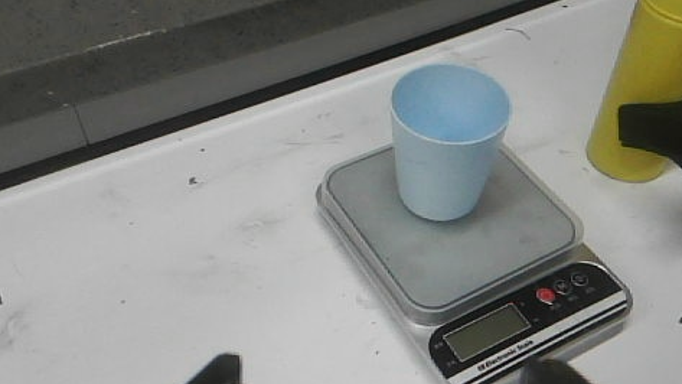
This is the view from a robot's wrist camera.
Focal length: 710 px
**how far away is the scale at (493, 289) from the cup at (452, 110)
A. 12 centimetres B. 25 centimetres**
A

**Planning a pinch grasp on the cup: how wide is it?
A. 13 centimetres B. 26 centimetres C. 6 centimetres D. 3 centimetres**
C

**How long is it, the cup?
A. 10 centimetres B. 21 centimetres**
A

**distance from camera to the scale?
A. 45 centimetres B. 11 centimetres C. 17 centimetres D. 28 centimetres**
A

